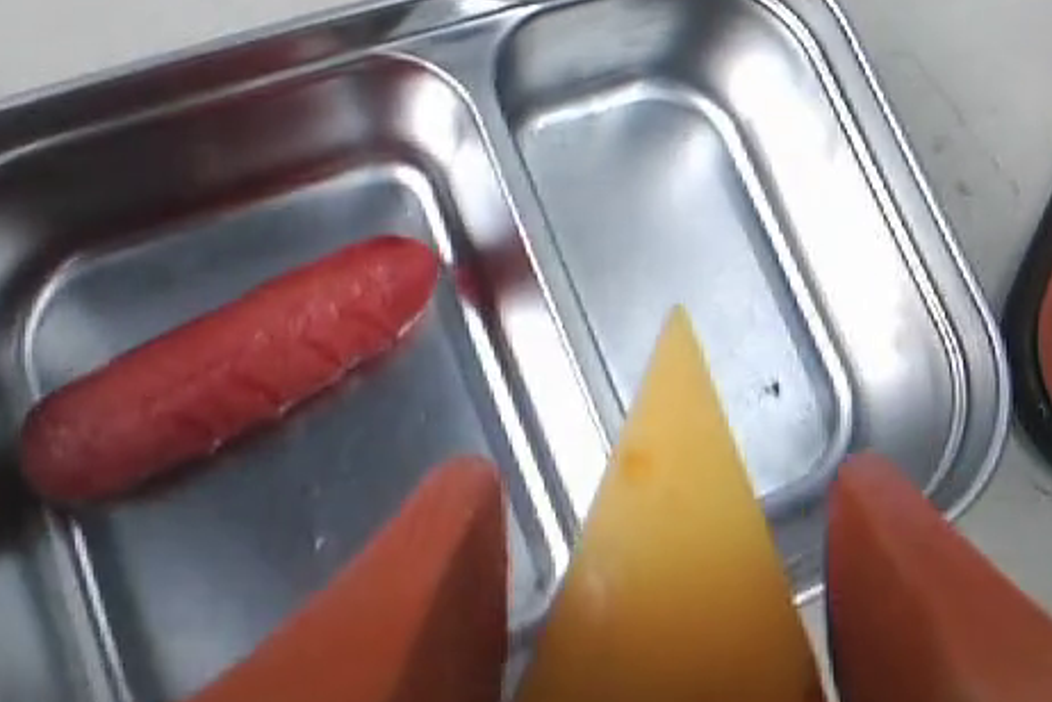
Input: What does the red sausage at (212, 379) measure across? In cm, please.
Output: 2.8
